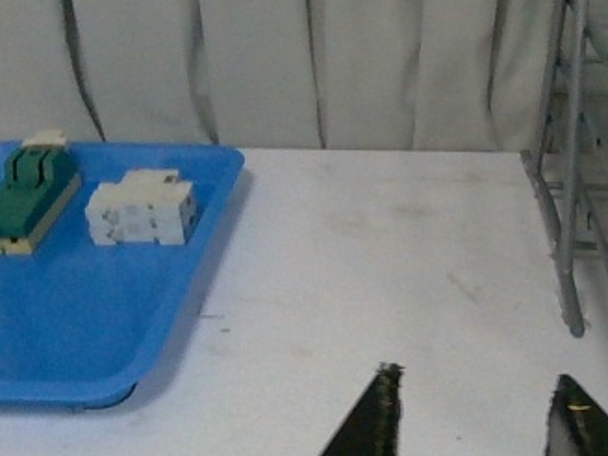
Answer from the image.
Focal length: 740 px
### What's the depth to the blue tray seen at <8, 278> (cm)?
roughly 58.3cm

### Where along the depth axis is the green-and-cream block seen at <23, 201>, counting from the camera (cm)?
roughly 62.7cm

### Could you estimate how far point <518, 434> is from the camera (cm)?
roughly 42.4cm

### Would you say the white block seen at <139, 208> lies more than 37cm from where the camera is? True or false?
true

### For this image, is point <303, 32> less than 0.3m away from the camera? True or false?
false

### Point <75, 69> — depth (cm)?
roughly 73.4cm

